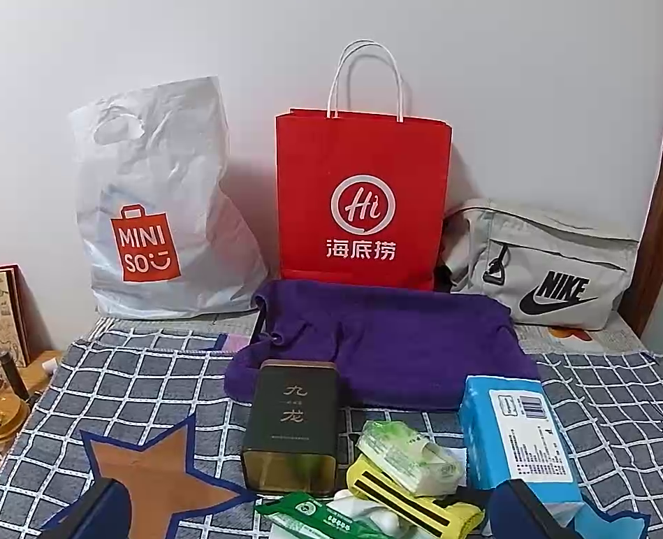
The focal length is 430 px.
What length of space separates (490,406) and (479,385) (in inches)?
1.18

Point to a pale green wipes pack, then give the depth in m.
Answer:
[406,451], 0.287 m

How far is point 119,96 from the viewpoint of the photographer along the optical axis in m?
0.422

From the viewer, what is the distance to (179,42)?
22.66 inches

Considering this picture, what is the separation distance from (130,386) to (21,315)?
0.503 metres

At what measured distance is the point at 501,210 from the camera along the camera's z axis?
59.1 cm

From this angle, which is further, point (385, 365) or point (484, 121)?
point (484, 121)

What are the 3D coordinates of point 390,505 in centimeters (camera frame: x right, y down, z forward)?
(4.5, 16.7, 27.2)

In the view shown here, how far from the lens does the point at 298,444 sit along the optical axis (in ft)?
1.053

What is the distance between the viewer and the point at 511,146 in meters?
0.660

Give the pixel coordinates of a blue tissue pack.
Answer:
(518, 434)

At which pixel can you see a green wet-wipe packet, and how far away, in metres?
[337, 535], 0.259 metres

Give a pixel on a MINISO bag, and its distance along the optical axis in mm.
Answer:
[158, 210], 478 mm

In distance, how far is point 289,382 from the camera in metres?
0.391

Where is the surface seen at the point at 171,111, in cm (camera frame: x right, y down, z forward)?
(-17.3, -18.5, 43.8)

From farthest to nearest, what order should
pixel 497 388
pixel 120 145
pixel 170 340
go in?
pixel 170 340, pixel 120 145, pixel 497 388

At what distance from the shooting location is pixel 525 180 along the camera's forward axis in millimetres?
683

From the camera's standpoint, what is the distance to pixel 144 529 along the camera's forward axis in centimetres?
28.8

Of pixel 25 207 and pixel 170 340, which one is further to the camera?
pixel 25 207

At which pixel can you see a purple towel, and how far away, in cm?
[382, 343], 55.2 cm

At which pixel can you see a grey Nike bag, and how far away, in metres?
[543, 277], 0.592 metres

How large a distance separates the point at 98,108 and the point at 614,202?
0.850 meters

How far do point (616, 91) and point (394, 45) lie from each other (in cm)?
41.1
